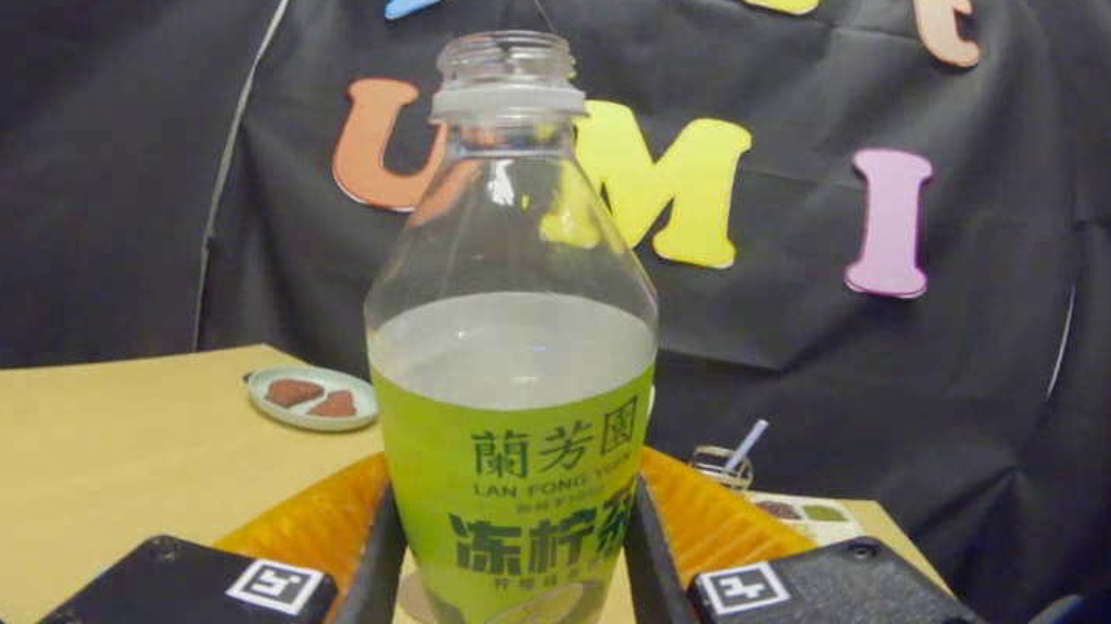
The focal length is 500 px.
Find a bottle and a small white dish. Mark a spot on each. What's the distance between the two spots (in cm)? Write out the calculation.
Bottle: at (512, 308), depth ≈ 9.1 cm
Small white dish: at (340, 382), depth ≈ 78.0 cm
Offset across the image ≈ 39.1 cm
Depth offset = 78.0 - 9.1 = 68.9 cm
Straight-line distance = √(offset across the image² + depth offset²) = √(39.1² + 68.9²) = 79.2 cm
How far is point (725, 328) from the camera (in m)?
0.731
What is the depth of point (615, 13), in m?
0.831
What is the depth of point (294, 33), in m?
1.015
